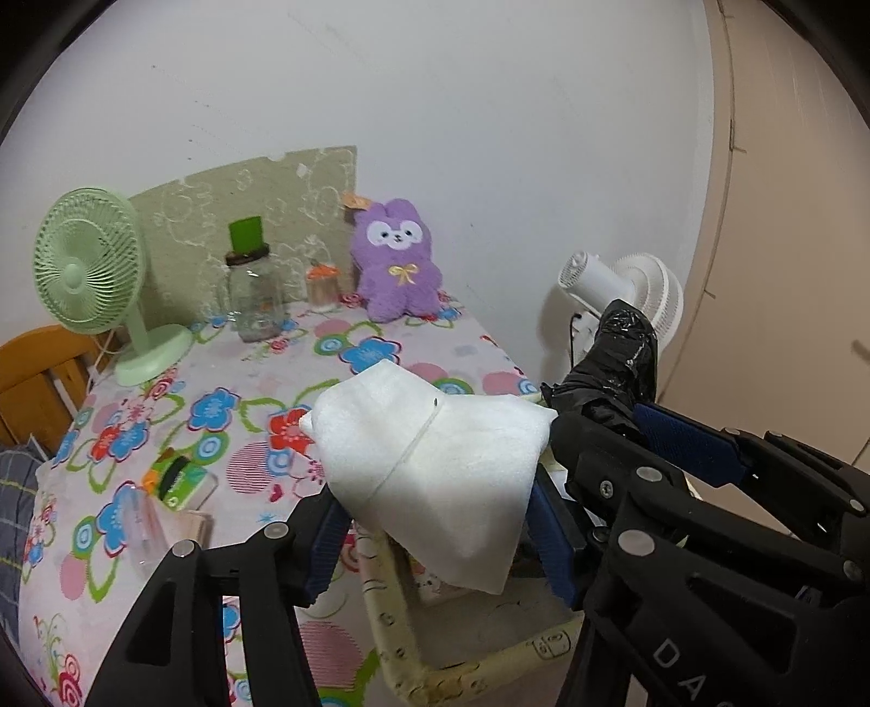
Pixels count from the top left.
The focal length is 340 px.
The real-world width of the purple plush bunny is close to 12 centimetres.
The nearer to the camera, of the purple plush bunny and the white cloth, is the white cloth.
